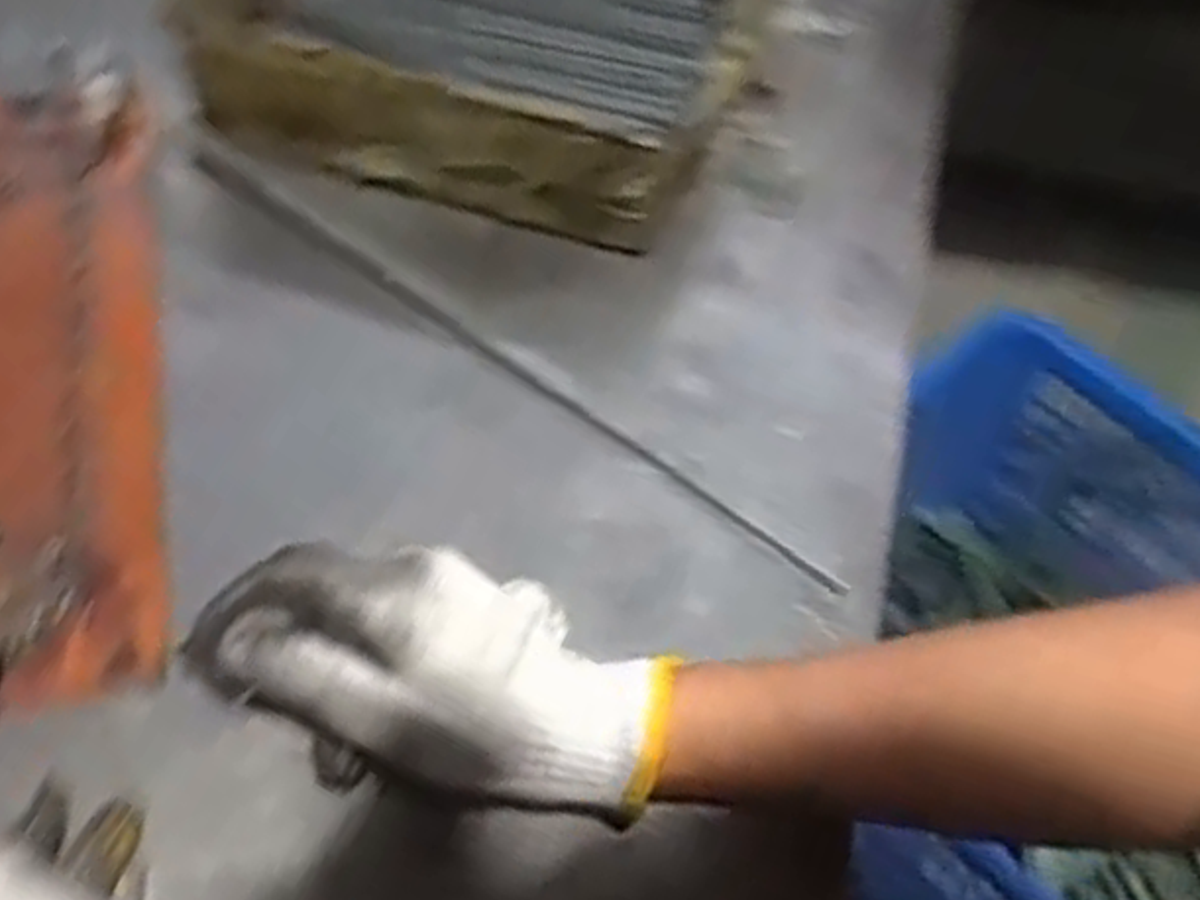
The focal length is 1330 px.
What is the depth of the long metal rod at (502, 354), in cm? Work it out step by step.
Opposite edges: (198, 145), (839, 578)
Actual size ≈ 32.4 cm
Size in pixels = sqrt((839 - 198)^2 + (578 - 145)^2) = 774 px
Distance from the camera = focal length * actual size / size in pixels = 1330 * 32.4 / 774 = 55.7 cm
